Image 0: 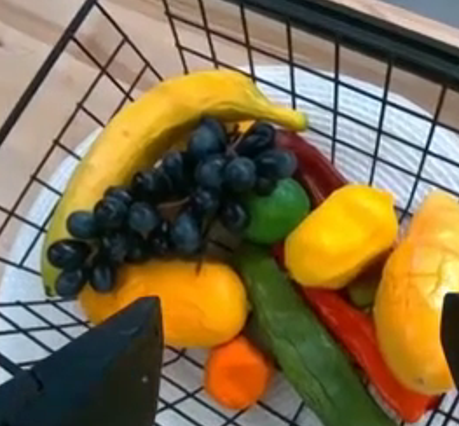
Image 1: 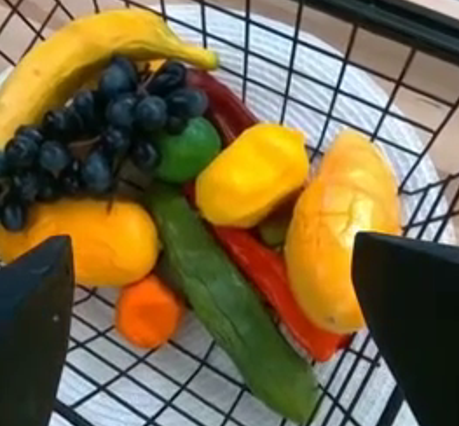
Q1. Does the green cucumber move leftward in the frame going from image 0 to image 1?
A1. Yes

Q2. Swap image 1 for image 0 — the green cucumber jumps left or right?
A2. Right

